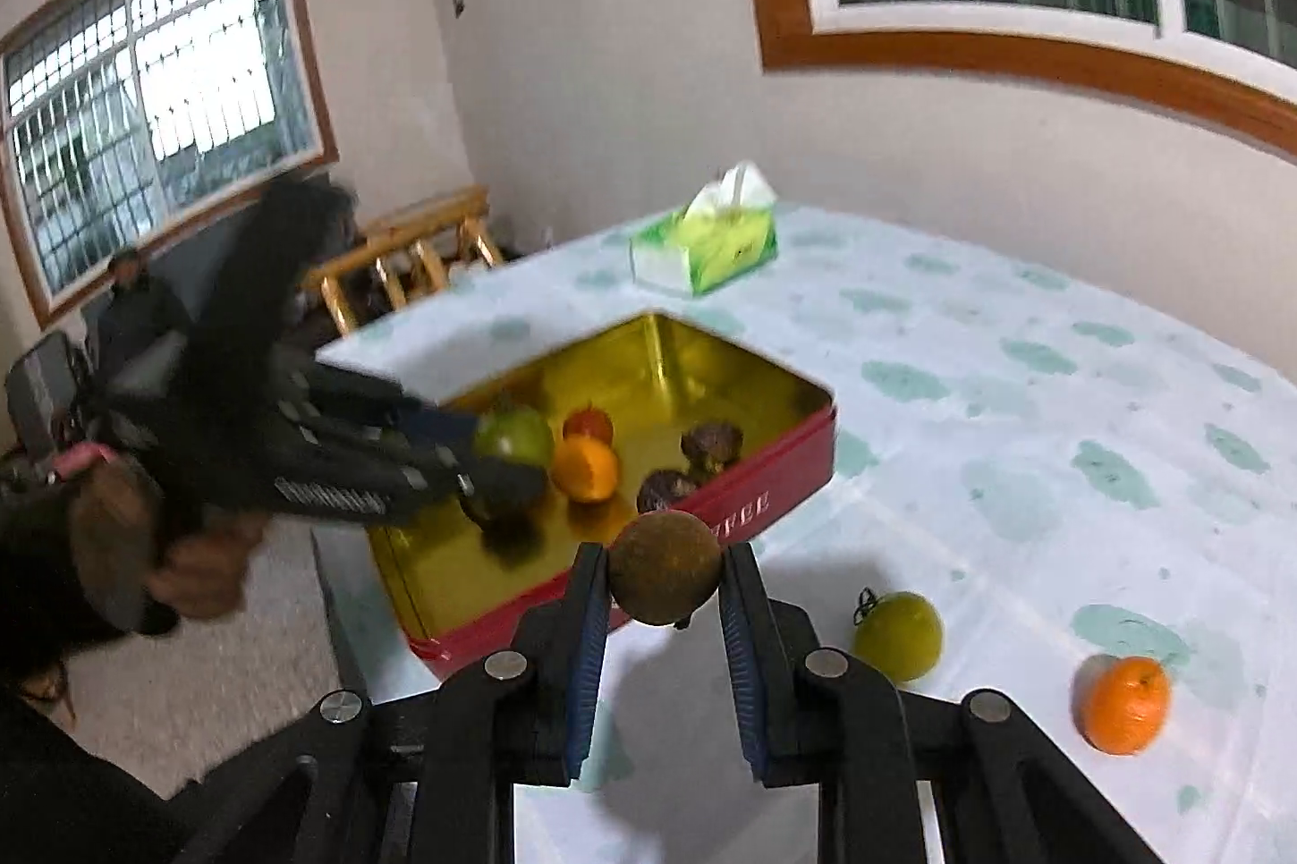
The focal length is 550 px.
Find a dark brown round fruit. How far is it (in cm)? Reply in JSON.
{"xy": [665, 560], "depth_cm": 12.2}
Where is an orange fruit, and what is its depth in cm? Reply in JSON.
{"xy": [585, 467], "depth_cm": 29.1}
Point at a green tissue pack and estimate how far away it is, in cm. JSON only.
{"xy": [719, 237], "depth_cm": 52.1}
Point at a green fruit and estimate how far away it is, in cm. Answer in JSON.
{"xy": [898, 637], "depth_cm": 18.0}
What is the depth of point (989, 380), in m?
0.346
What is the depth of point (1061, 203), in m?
0.594
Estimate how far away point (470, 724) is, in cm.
6.4
